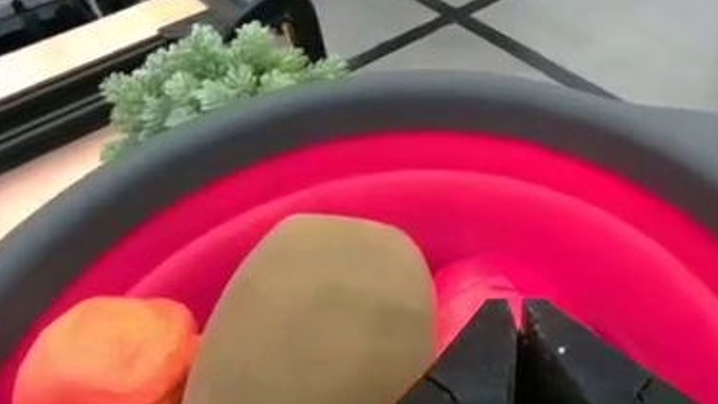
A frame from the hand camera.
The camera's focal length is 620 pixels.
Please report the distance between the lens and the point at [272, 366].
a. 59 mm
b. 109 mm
b. 109 mm
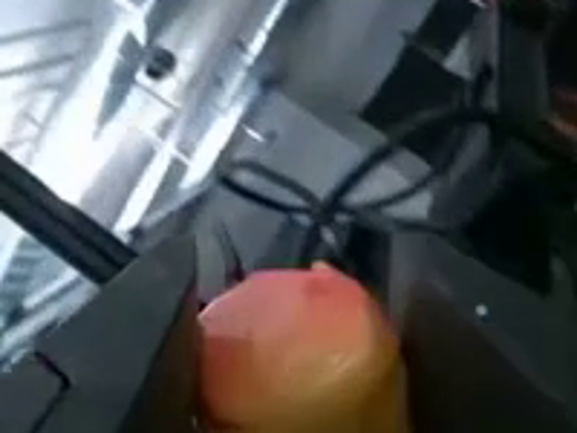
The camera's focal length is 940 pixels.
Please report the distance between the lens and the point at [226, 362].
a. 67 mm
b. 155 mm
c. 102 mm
c. 102 mm
